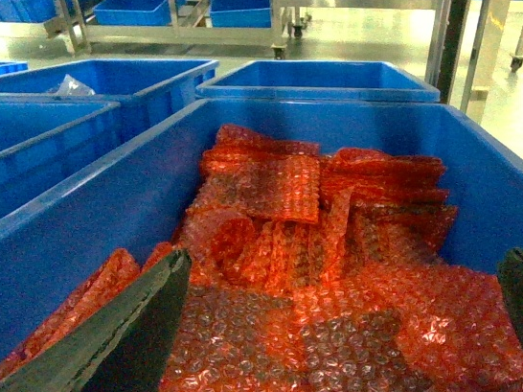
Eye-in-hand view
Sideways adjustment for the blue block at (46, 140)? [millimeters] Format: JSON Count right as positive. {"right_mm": -280}
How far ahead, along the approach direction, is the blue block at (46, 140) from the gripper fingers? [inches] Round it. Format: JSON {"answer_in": 11}
